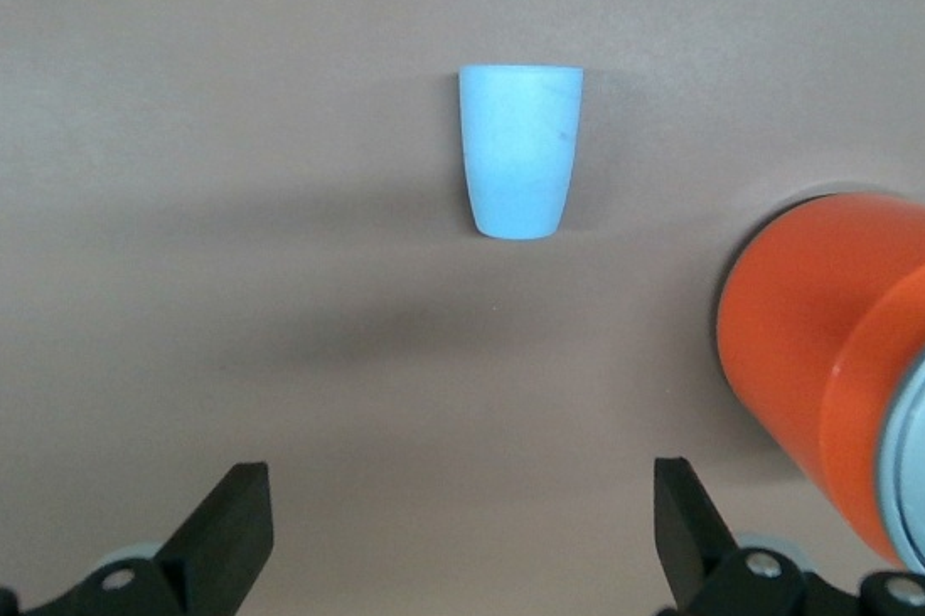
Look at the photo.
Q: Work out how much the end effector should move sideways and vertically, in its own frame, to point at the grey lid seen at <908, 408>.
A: 177 millimetres to the right, 24 millimetres down
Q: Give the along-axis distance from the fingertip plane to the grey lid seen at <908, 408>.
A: 97 millimetres
